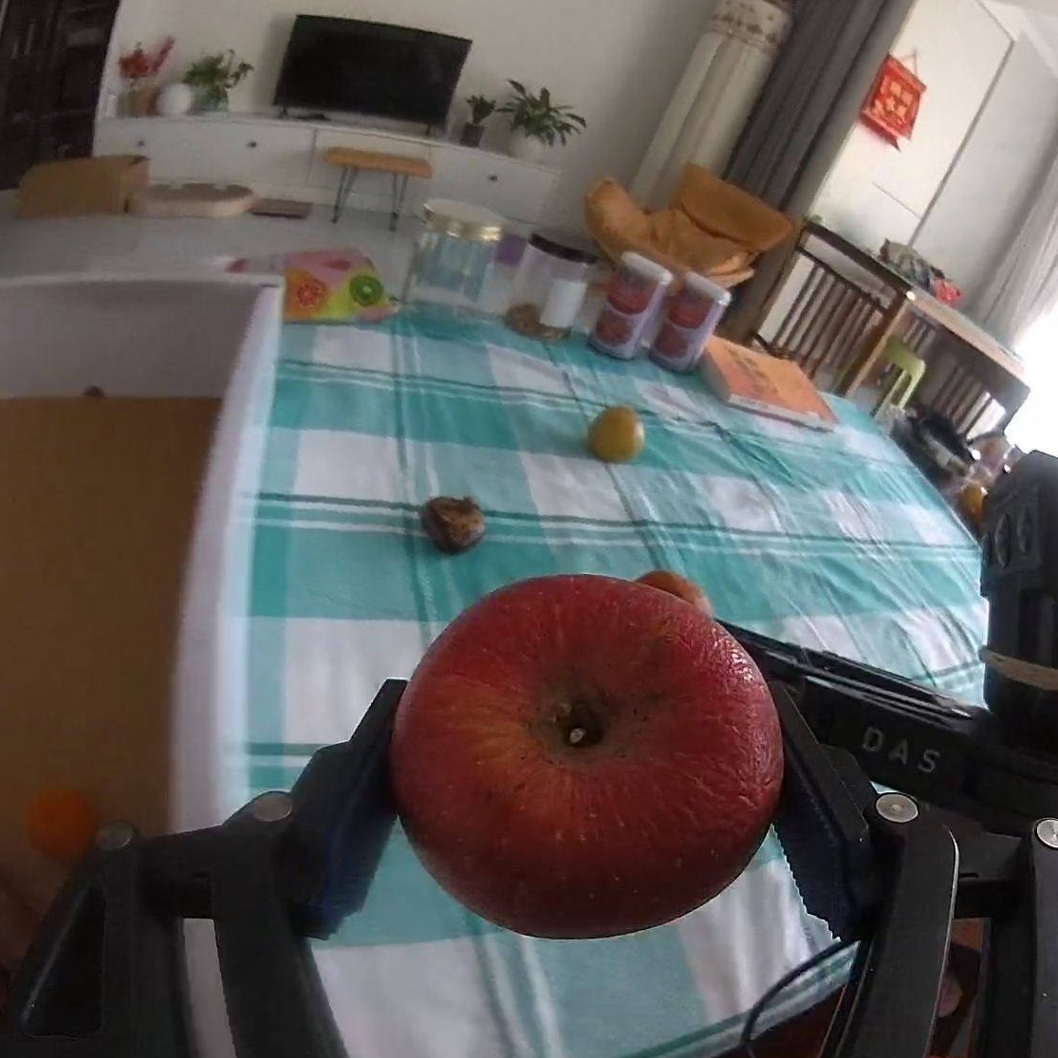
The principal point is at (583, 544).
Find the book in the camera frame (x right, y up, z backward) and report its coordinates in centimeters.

(25.8, 20.8, -75.4)

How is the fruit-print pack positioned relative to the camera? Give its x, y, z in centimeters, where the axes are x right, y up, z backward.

(-24.5, 24.4, -50.7)

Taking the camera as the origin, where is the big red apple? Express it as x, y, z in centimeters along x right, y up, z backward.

(0.1, -3.3, -8.4)

